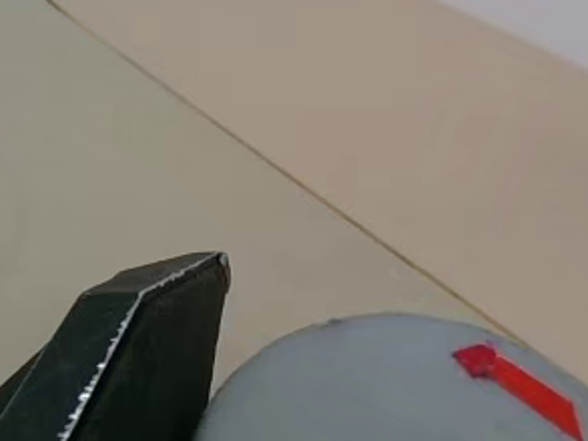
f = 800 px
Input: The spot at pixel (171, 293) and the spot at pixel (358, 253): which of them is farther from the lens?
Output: the spot at pixel (358, 253)
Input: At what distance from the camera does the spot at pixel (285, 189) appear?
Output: roughly 41.8cm
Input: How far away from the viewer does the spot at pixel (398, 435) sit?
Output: roughly 7.5cm
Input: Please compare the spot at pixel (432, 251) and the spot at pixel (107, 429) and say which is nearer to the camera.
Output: the spot at pixel (107, 429)
